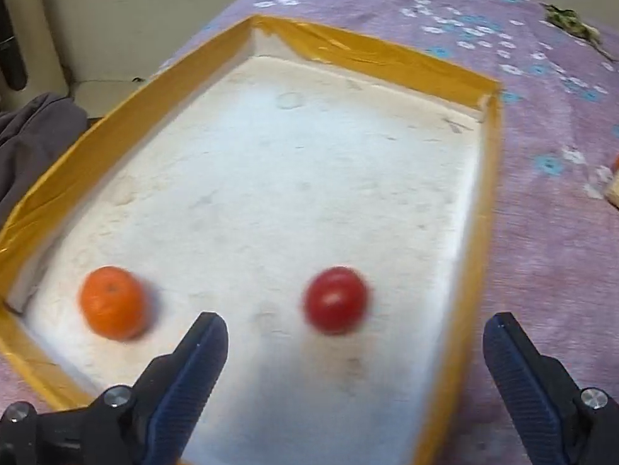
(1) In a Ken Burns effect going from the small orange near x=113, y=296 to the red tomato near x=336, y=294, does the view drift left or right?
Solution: right
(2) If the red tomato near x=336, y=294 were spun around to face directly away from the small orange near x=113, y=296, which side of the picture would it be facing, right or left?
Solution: right
